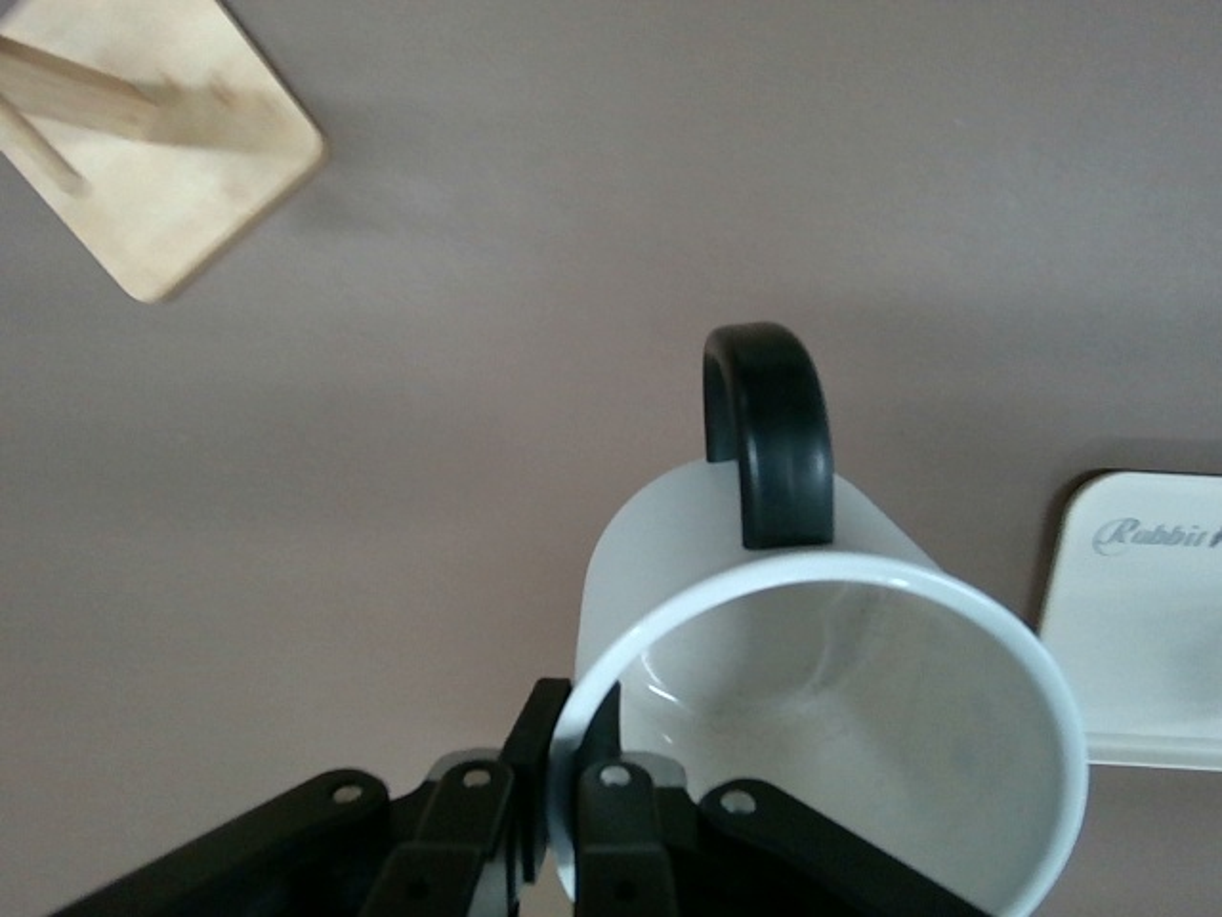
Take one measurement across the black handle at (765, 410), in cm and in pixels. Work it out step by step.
Physical size ≈ 4.2 cm
Opposite edges: (758, 323), (777, 547)
Size in pixels = √((777 − 758)² + (547 − 323)²) = 225 px
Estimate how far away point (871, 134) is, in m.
0.440
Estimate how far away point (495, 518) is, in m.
0.510
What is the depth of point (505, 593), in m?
0.524
